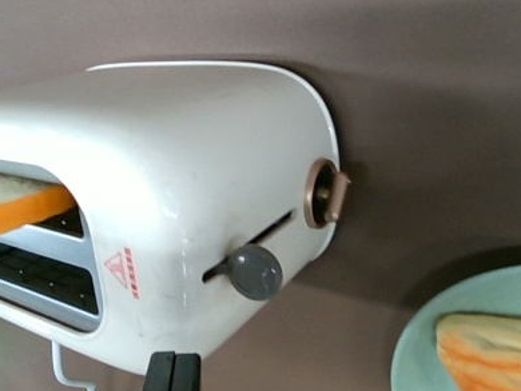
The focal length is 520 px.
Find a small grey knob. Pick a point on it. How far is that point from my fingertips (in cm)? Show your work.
Where the fingertips would meet: pixel (180, 371), depth: about 15.5 cm
Small grey knob: pixel (255, 274), depth: about 20.3 cm
Ahead = object depth - fingertip depth = 20.3 - 15.5 = 4.8 cm
Right of the fingertips: about 2.7 cm
Down from the fingertips: about -2.2 cm
Straight-line distance = sqrt(ahead^2 + right^2 + down^2) = sqrt(4.8^2 + 2.7^2 + (-2.2)^2) = 5.9 cm
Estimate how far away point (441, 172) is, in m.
0.287
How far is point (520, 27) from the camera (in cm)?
24.4
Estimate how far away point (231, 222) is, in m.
0.219
